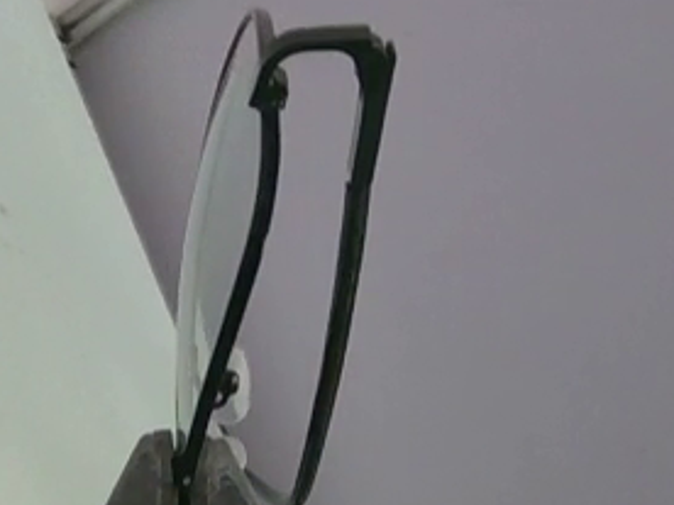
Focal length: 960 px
Along the camera's viewing axis, the spot at pixel 72,118 is 84cm out.
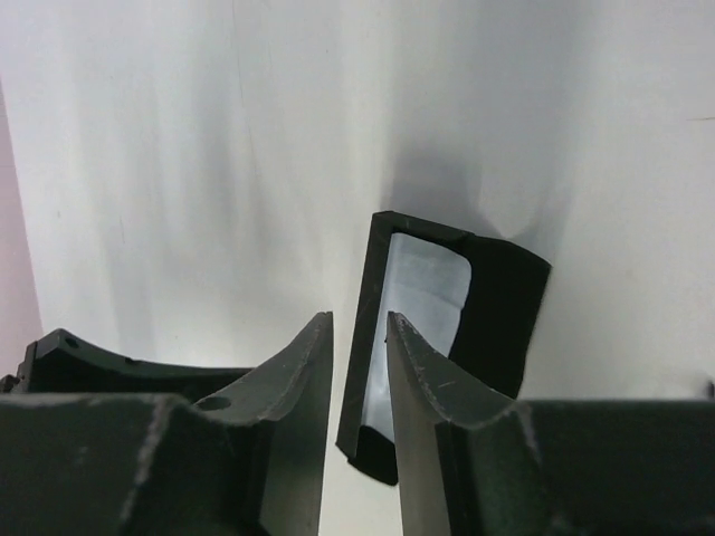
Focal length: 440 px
Along the camera's viewing axis, the spot at pixel 551,181 is 21cm out.
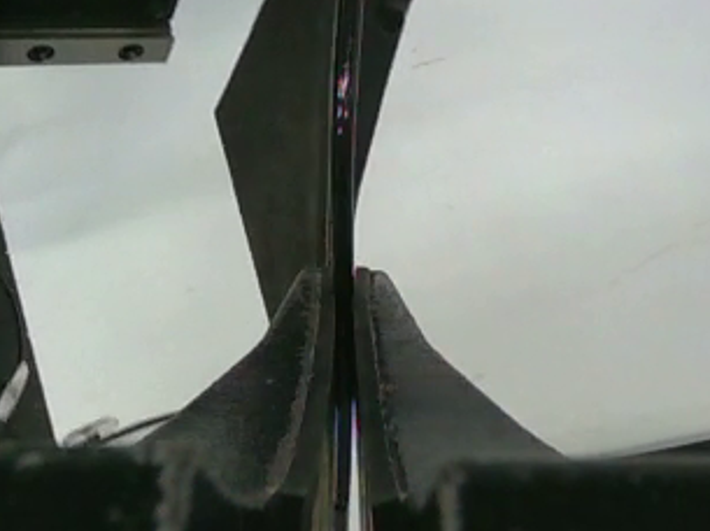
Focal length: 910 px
Along the camera's viewing axis, the spot at pixel 73,115 is 61cm out.
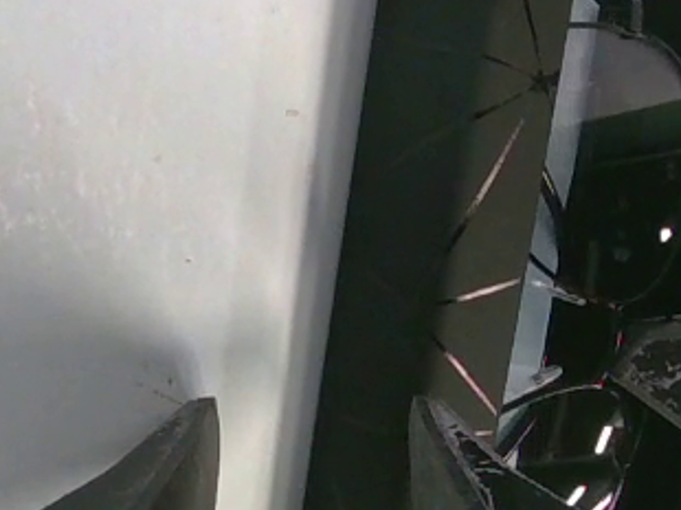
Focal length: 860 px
Along the camera's viewing axis, the spot at pixel 627,38 is 20cm out.
